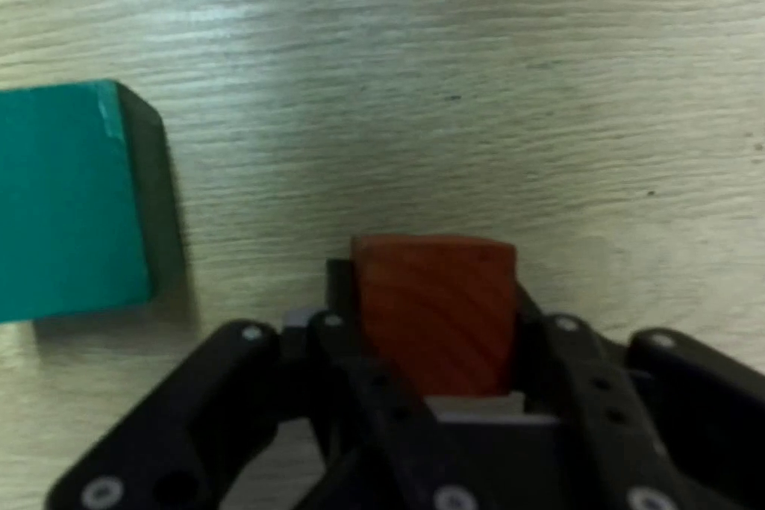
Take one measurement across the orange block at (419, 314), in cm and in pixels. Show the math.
Physical size: about 3.9 cm
Edges: (360, 314), (516, 316)
Size in the image = sqrt((516 - 360)^2 + (316 - 314)^2) = 156 px
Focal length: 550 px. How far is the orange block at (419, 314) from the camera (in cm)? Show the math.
Distance = focal length * physical size / size in the image = 550 * 3.9 / 156 = 13.8 cm
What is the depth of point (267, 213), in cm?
17.2
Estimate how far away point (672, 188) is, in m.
0.182
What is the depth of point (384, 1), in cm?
17.0
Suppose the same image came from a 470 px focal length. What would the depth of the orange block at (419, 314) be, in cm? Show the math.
Distance = focal length * physical size / size in the image = 470 * 3.9 / 156 = 11.8 cm
